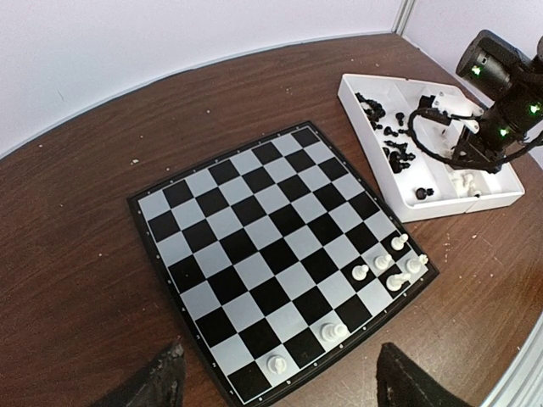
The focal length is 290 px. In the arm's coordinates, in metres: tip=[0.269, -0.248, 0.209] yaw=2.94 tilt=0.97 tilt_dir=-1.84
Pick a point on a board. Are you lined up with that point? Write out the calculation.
Board: at (257, 233)
Where the gripper would land if it went straight down: (264, 365)
Offset right in the picture ≈ -0.010 m
Offset up in the picture ≈ 0.140 m
Picture right, in the arm's axes = (cos(yaw), sin(yaw)) = (cos(2.94), sin(2.94)) = (-0.980, 0.200)
Picture up, in the arm's axes = (-sin(yaw), cos(yaw)) = (-0.200, -0.980)
Move = offset right * picture right + offset up * picture up = -0.010 * (-0.980, 0.200) + 0.140 * (-0.200, -0.980) = (-0.018, -0.139) m
New position = tip + move = (0.269, -0.248) + (-0.018, -0.139) = (0.251, -0.387) m
Length of the move = sqrt((-0.018)^2 + (-0.139)^2) = 0.140 m
Lined up (within 0.02 m)? 0.140 >= 0.02, so no
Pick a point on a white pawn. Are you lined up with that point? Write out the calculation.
White pawn: at (399, 242)
Where the gripper would land if it went straight down: (264, 365)
Offset right in the picture ≈ 0.154 m
Offset up in the picture ≈ 0.131 m
Picture right, in the arm's axes = (cos(yaw), sin(yaw)) = (cos(2.94), sin(2.94)) = (-0.980, 0.200)
Picture up, in the arm's axes = (-sin(yaw), cos(yaw)) = (-0.200, -0.980)
Move = offset right * picture right + offset up * picture up = 0.154 * (-0.980, 0.200) + 0.131 * (-0.200, -0.980) = (-0.177, -0.098) m
New position = tip + move = (0.269, -0.248) + (-0.177, -0.098) = (0.092, -0.346) m
Length of the move = sqrt((-0.177)^2 + (-0.098)^2) = 0.202 m
Lined up (within 0.02 m)? 0.202 >= 0.02, so no
